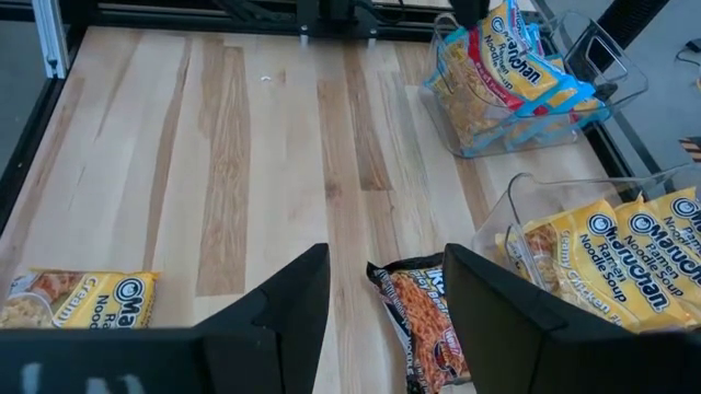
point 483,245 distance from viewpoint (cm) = 40.8
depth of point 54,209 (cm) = 36.5
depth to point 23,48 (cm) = 47.5
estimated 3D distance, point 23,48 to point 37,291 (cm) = 38.2
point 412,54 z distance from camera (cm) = 58.5
